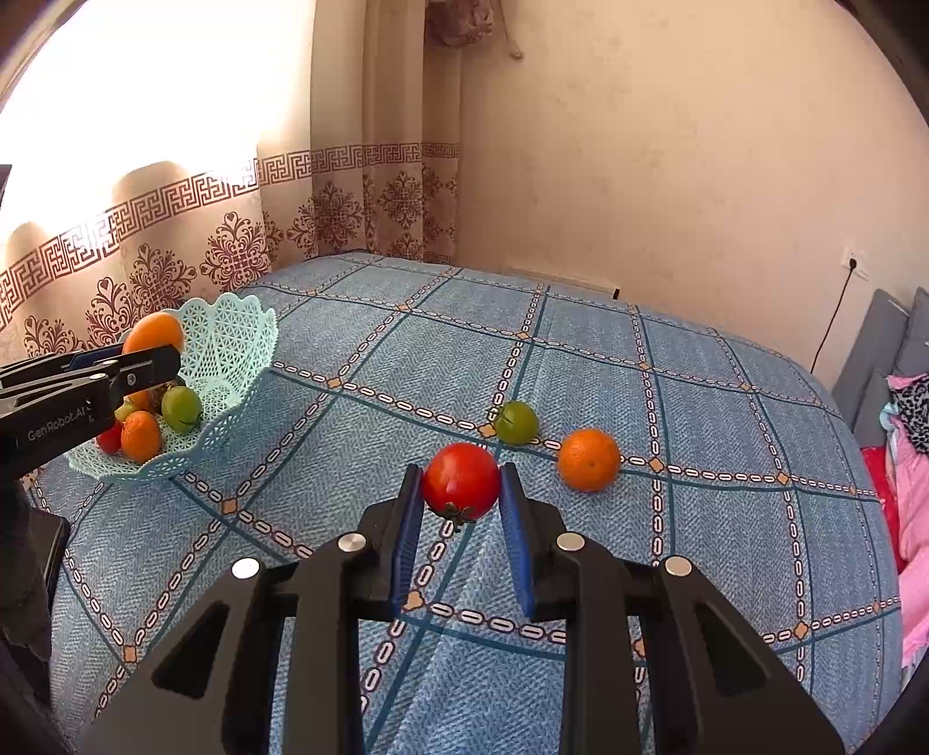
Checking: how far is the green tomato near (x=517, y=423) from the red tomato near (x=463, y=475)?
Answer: approx. 0.125 meters
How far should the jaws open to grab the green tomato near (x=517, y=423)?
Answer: approx. 0.029 meters
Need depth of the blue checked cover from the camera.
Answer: approx. 0.206 meters
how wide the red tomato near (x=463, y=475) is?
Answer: approx. 0.025 meters
